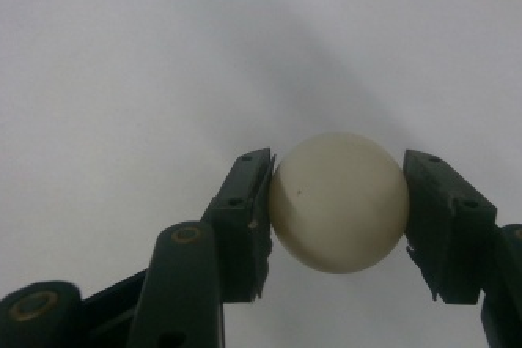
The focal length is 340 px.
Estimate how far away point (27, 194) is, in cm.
17.0
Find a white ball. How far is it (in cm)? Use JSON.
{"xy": [338, 202], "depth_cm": 7.6}
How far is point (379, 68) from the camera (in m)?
0.21
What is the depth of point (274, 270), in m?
0.19
